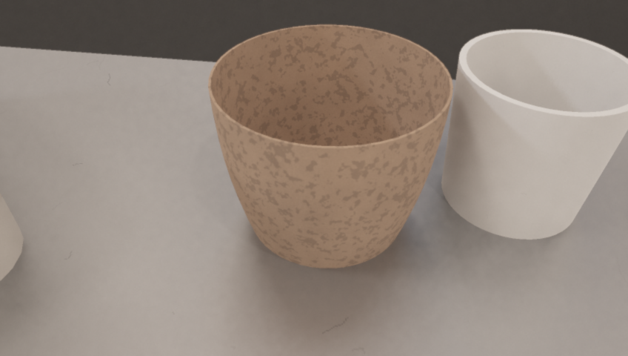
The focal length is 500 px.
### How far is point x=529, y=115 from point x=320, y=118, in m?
0.122

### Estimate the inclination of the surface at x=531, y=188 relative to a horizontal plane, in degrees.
86

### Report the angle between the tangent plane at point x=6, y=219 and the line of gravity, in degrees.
0

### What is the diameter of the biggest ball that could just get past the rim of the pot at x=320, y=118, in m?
0.106

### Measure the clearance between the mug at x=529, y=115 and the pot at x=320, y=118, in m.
0.010

